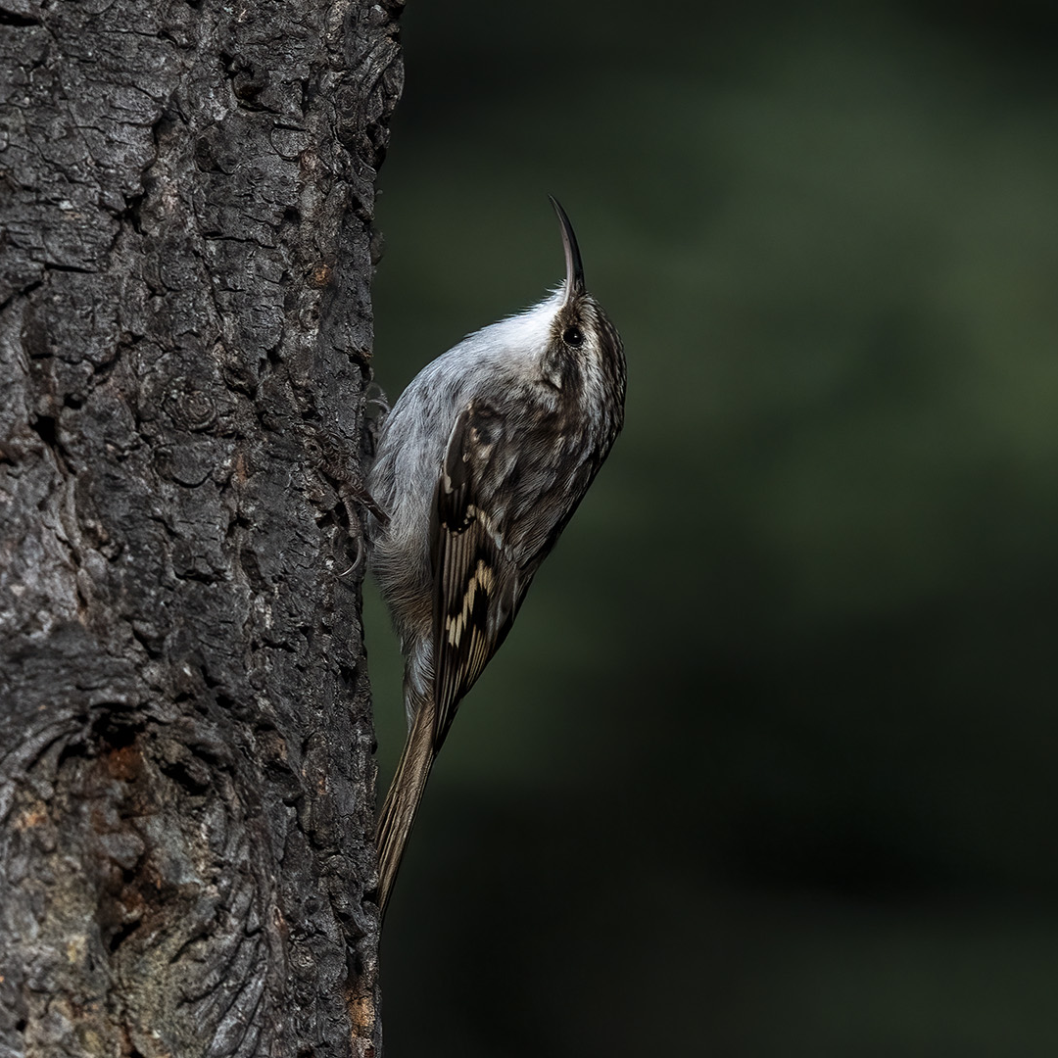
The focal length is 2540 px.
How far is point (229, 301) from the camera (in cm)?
28.4
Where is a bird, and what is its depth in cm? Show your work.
Position in the image: (482, 502)
Edge pixels: (380, 908), (566, 214)
Apparent size = √((566 - 380)² + (908 - 214)²) = 718 px
Physical size ≈ 11.5 cm
Distance = focal length × physical size / apparent size = 2540 × 11.5 / 718 = 40.7 cm
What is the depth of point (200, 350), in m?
0.28
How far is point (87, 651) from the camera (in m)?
0.26
